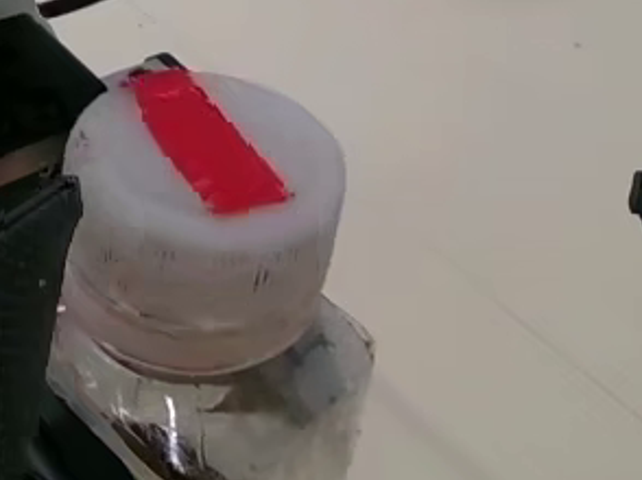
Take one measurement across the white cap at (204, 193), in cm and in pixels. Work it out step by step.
Real size: about 4.8 cm
Edges: (202, 374), (206, 75)
Size in pixels = sqrt((206 - 202)^2 + (374 - 75)^2) = 299 px
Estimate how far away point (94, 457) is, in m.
0.131
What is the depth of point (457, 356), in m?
0.322
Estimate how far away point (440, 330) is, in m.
0.332
